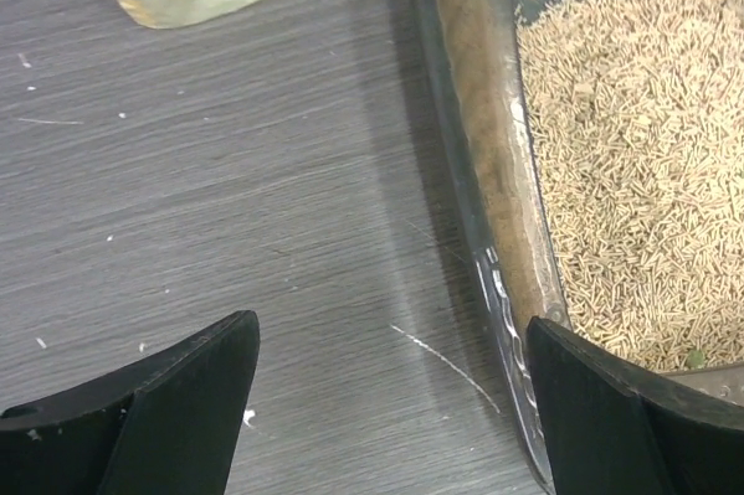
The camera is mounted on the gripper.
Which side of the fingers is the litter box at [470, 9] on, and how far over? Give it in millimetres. 33 mm right
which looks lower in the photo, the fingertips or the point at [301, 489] the point at [301, 489]
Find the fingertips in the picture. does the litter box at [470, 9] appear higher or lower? higher
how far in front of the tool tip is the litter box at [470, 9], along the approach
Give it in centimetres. 14 cm
